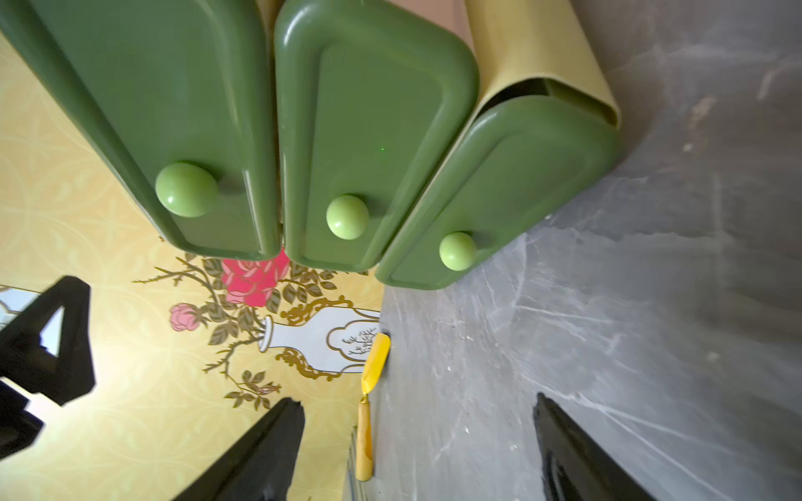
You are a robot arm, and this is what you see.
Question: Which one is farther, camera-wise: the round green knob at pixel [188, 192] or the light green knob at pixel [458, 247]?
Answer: The light green knob

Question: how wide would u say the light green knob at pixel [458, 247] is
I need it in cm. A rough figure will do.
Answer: 2 cm

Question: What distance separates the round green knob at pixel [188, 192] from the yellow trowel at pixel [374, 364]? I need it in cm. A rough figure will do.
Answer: 35 cm

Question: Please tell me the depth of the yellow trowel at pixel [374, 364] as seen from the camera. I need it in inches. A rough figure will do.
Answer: 17 in

